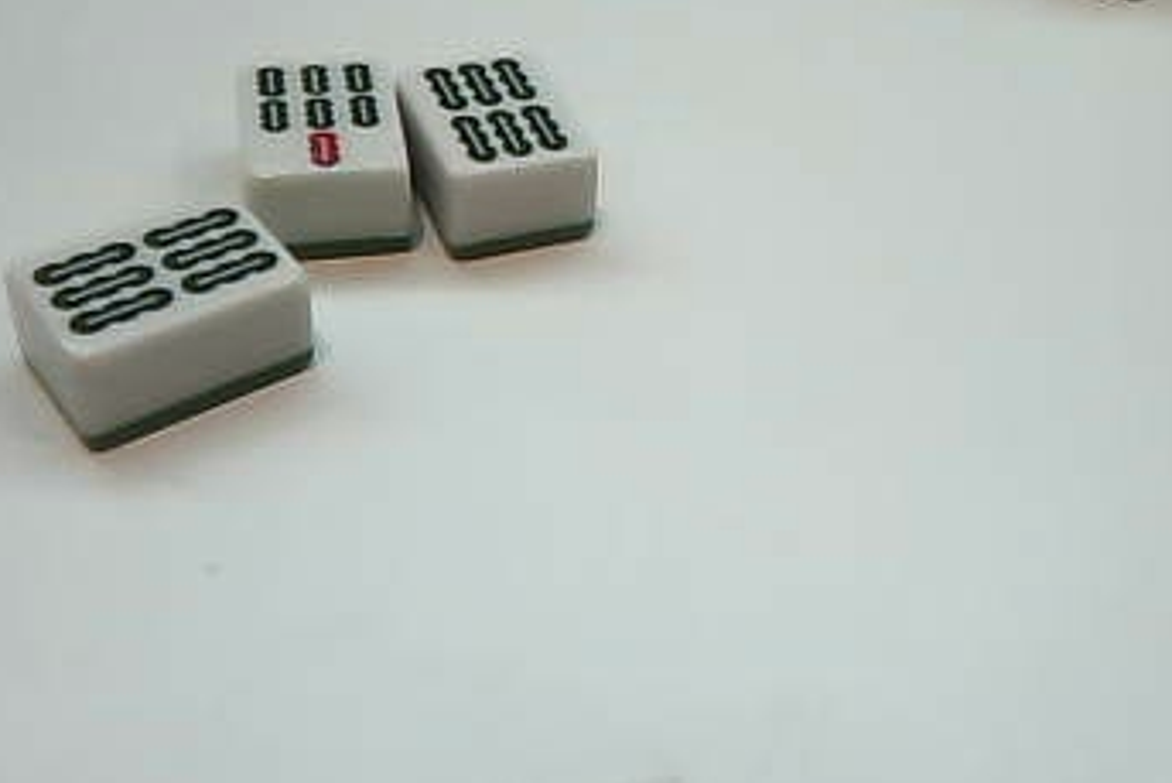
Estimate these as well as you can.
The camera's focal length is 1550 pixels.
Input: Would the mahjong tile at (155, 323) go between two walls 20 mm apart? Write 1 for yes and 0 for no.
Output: 0
